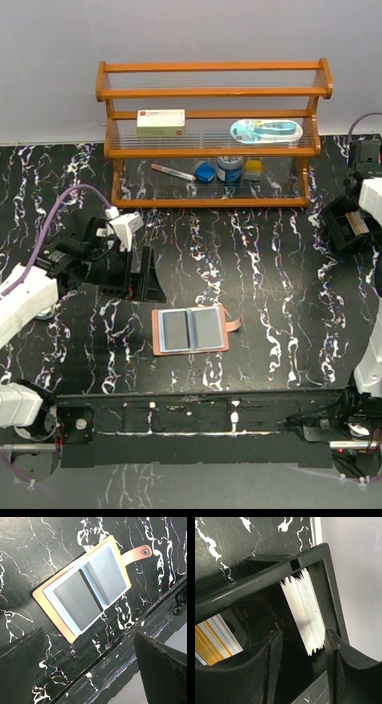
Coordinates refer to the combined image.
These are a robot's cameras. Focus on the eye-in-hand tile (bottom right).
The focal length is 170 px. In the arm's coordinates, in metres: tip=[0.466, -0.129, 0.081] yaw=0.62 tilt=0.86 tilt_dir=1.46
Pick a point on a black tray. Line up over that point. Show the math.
Black tray: pixel (243, 589)
Where the gripper would land: (290, 625)
Gap right in the image ≈ -0.050 m
Gap up in the image ≈ 0.044 m
Image right, in the arm's axes = (cos(yaw), sin(yaw)) = (cos(0.62), sin(0.62)) = (0.814, 0.581)
Image up, in the arm's axes = (-sin(yaw), cos(yaw)) = (-0.581, 0.814)
Move = gap right × image right + gap up × image up = -0.050 × (0.814, 0.581) + 0.044 × (-0.581, 0.814) = (-0.066, 0.007) m
Goal = tip + move = (0.466, -0.129) + (-0.066, 0.007) = (0.400, -0.122) m
Length of the move = √((-0.066)² + 0.007²) = 0.066 m
Lined up before the move (within 0.02 m)? 0.066 ≥ 0.02, so no
